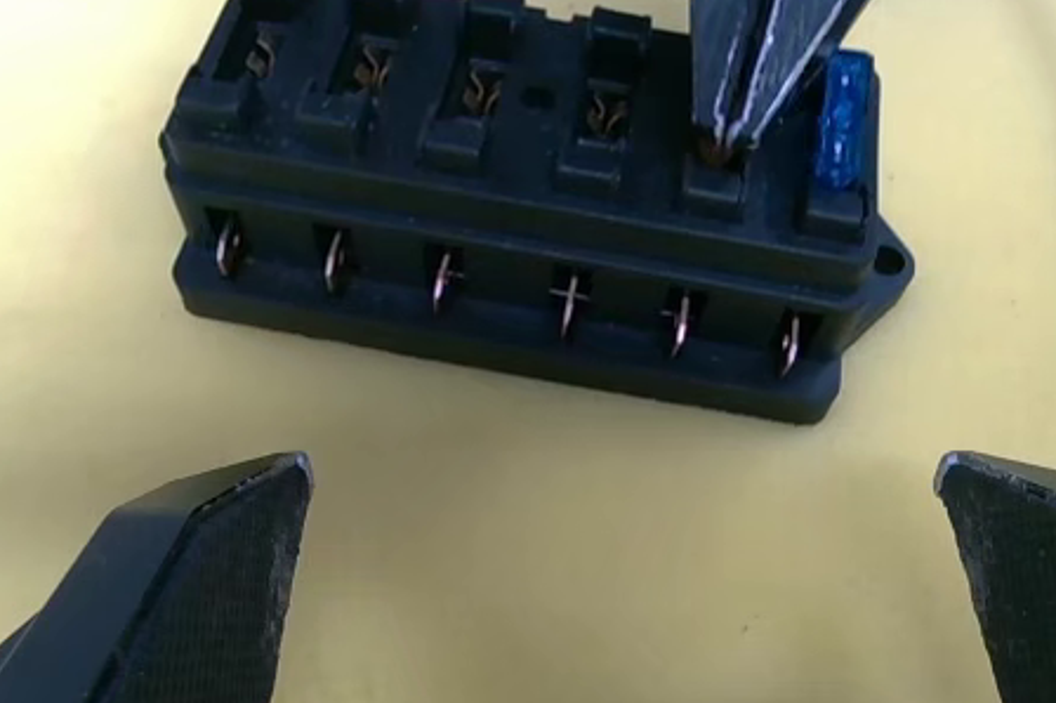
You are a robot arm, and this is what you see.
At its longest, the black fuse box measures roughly 0.10 meters.
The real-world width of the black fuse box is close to 0.05 meters.
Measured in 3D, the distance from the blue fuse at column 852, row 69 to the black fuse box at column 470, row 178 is 0.05 meters.
